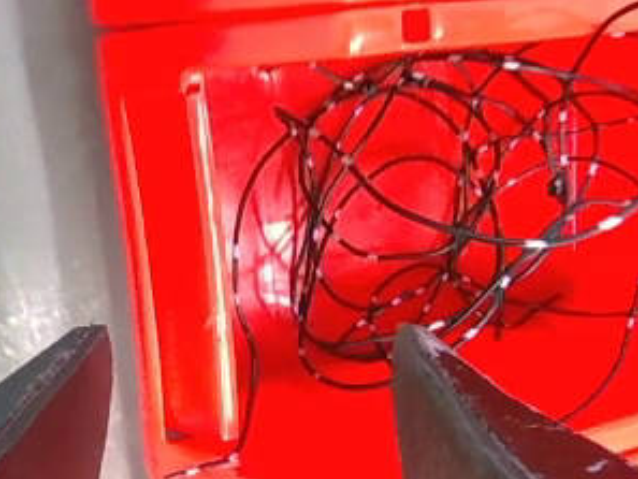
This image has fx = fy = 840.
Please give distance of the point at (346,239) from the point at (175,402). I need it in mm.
80
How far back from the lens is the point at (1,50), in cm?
21.3
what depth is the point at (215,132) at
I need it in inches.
9.4
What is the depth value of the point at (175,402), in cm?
21.5
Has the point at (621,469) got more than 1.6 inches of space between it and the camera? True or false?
true
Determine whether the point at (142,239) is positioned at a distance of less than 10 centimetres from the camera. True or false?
false
